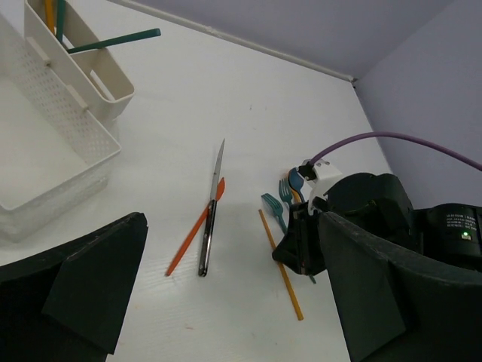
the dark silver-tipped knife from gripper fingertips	309 mm
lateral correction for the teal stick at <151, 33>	left
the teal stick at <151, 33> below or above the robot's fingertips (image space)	above
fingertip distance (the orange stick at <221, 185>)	348 mm
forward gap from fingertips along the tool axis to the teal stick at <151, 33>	209 mm
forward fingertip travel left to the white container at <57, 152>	188 mm
